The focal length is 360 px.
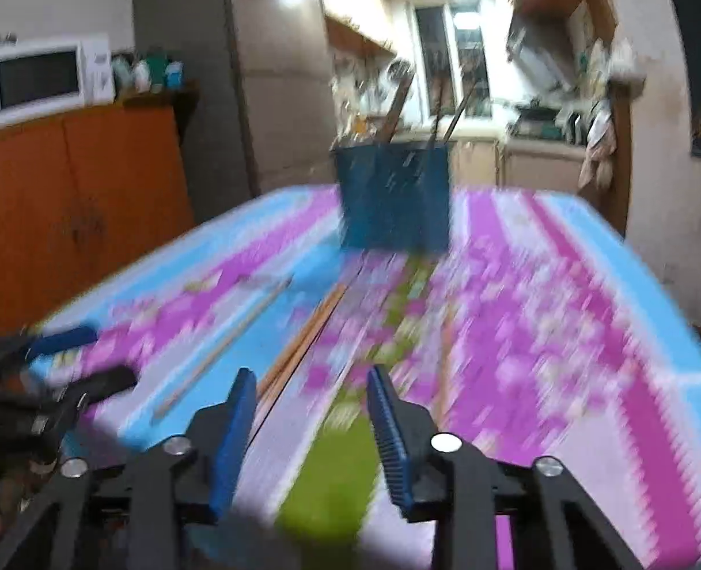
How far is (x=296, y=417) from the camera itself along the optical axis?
21.2 cm

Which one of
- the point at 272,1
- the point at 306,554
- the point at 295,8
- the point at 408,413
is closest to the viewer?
the point at 408,413

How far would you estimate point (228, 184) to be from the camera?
3.647ft

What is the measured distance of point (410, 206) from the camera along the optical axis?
0.40m

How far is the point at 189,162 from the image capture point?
1.15 metres

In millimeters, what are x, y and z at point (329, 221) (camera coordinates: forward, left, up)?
(610, 36, 112)

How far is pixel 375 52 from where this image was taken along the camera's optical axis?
291.7 cm

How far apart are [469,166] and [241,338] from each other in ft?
10.30

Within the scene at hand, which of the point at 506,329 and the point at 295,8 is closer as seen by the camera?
the point at 506,329

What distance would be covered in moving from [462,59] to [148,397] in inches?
154.68

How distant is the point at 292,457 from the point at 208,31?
4.099 ft

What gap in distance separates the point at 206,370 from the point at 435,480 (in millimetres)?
235

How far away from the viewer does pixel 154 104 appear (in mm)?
896

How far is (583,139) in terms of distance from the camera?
1.55 m

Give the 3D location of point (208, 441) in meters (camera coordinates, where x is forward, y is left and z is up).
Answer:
(0.076, 0.035, -0.039)

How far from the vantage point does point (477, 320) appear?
11.60 inches

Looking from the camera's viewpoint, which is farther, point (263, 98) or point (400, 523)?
point (263, 98)

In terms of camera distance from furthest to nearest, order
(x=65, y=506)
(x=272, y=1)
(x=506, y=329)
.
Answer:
(x=272, y=1), (x=506, y=329), (x=65, y=506)

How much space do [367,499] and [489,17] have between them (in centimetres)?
400.2

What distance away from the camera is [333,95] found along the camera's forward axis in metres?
1.37

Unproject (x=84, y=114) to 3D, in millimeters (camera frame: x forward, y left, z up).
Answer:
(679, 711, 481)

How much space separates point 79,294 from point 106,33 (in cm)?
111.0

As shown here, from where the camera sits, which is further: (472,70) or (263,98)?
(472,70)
